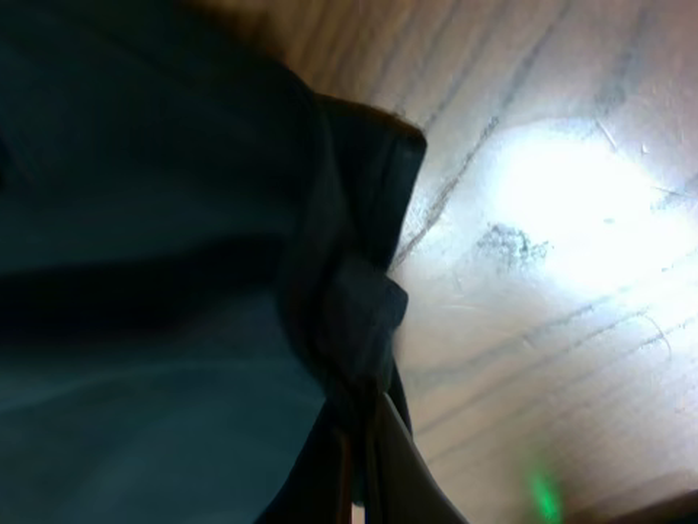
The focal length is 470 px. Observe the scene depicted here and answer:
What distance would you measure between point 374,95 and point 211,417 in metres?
0.148

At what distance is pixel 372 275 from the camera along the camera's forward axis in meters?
0.154

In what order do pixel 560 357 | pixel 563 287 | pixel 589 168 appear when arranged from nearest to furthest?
1. pixel 589 168
2. pixel 563 287
3. pixel 560 357

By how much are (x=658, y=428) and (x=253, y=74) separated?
0.697 ft

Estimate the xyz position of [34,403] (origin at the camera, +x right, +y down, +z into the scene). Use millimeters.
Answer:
(-129, 58, 193)

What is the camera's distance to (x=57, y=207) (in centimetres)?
14.3

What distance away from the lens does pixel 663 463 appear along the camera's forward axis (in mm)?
215

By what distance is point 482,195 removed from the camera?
0.136 m

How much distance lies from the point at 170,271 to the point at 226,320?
0.025 metres

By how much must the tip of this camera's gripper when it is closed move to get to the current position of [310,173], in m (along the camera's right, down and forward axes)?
(-0.012, -0.059, 0.039)

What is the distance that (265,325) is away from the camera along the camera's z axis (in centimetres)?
16.5

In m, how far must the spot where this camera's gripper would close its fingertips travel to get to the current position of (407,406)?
0.111

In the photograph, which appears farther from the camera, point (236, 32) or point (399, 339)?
point (399, 339)

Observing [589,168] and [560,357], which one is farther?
[560,357]

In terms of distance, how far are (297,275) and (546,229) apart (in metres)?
0.078

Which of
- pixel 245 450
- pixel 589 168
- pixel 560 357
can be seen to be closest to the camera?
pixel 589 168

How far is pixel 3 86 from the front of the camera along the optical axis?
0.123 metres

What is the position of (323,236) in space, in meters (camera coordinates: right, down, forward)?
(-0.008, -0.008, 0.145)

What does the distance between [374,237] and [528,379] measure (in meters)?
0.091

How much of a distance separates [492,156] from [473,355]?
0.082 meters

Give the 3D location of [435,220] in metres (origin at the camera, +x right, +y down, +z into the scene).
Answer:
(0.026, -0.013, 0.143)

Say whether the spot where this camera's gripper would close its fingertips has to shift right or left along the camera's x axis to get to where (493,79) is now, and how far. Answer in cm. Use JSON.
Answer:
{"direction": "right", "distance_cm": 3.5}

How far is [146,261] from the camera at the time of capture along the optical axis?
0.154 meters

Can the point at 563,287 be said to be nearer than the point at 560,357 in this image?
Yes

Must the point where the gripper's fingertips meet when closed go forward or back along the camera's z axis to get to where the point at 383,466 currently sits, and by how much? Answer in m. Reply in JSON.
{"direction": "back", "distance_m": 0.029}

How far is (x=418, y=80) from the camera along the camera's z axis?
0.387 feet

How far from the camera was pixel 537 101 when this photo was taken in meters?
0.119
